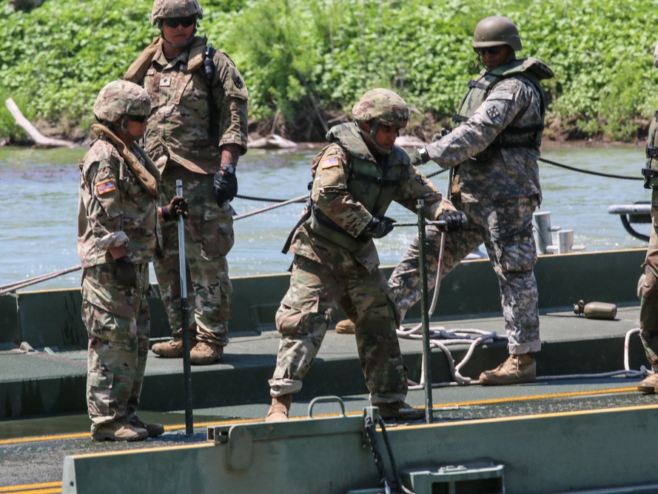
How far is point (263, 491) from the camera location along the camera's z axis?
9.20 m

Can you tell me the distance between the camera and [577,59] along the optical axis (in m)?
48.6

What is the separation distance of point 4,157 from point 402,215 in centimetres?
1506

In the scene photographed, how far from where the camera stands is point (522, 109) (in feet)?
43.8

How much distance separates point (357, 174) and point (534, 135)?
2.50 metres

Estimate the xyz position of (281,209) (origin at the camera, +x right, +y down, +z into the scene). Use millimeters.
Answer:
(-767, -599, 39027)

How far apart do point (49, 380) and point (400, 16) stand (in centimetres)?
3863

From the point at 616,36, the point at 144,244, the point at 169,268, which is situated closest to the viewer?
the point at 144,244

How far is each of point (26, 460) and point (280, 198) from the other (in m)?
26.6

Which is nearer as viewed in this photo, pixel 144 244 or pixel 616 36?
pixel 144 244

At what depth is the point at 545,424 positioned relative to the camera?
9677 mm

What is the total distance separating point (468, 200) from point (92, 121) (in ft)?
118

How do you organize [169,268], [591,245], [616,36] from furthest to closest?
[616,36] > [591,245] > [169,268]

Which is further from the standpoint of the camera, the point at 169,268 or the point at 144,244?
the point at 169,268

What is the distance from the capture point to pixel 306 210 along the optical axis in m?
11.8

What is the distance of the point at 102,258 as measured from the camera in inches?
433

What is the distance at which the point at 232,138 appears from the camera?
13458 mm

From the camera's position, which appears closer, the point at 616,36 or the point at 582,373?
the point at 582,373

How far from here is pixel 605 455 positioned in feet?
32.3

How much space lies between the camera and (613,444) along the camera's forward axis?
9843 mm

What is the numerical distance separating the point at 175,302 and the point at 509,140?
2.12 metres

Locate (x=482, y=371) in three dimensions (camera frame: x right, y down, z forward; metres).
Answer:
(0.90, 0.73, 14.11)

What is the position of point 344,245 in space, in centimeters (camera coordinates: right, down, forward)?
(7, -1, 1131)
